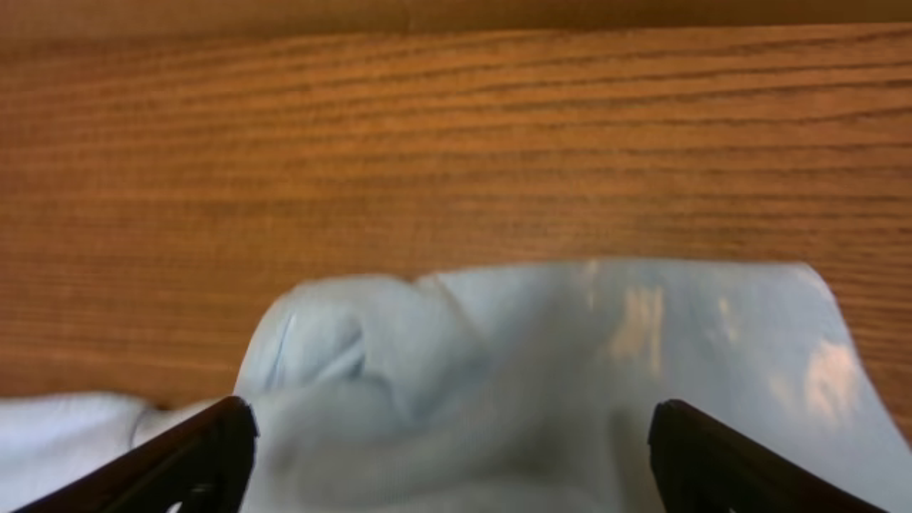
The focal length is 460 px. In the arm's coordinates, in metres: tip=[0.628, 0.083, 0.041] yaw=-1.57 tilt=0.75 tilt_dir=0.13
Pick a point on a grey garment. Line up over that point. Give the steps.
Grey garment: pixel (453, 391)
Where the gripper would land: (467, 418)
Gap right in the picture ~ -0.004 m
Gap up in the picture ~ 0.007 m
Picture right, in the arm's axes = (cos(yaw), sin(yaw)) = (cos(-1.57), sin(-1.57)) = (0.001, -1.000)
Picture up, in the arm's axes = (-sin(yaw), cos(yaw)) = (1.000, 0.001)
Move = gap right * picture right + gap up * picture up = -0.004 * (0.001, -1.000) + 0.007 * (1.000, 0.001) = (0.007, 0.004) m
Target = tip + move = (0.628, 0.083) + (0.007, 0.004) = (0.635, 0.087) m
Length of the move = sqrt(0.007**2 + 0.004**2) = 0.008 m
Lined up to begin with (within 0.02 m)? 0.008 < 0.02, so yes
